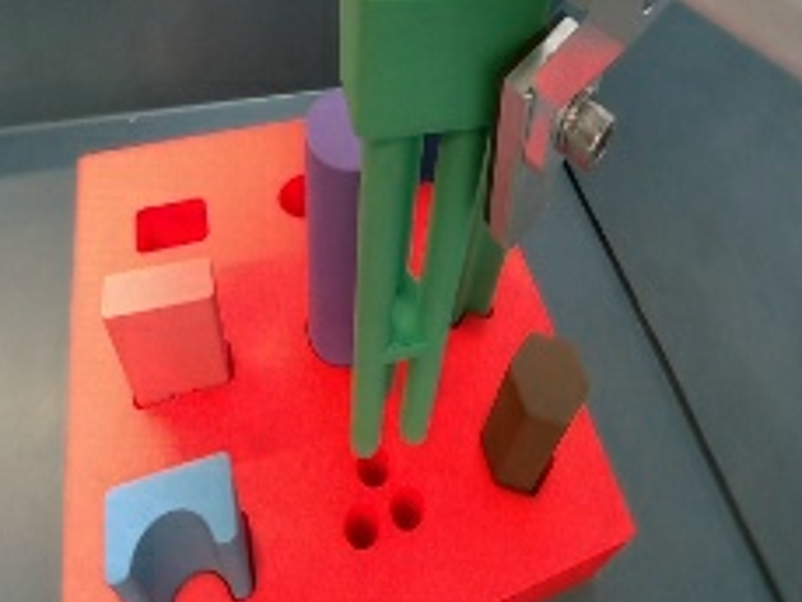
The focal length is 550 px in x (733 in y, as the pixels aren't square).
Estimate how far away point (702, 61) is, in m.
0.373
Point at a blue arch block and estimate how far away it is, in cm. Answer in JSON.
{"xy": [183, 544], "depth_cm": 19.2}
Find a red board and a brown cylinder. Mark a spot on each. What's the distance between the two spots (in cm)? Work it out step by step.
Red board: pixel (92, 194), depth ≈ 29.0 cm
Brown cylinder: pixel (530, 414), depth ≈ 21.0 cm
Gap across the image ≈ 22.9 cm
Depth gap = 29.0 − 21.0 = 8.0 cm
Total distance = √(gap across the image² + depth gap²) = √(22.9² + 8.0²) = 24.3 cm
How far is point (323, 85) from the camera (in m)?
0.434
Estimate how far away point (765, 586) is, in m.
0.293
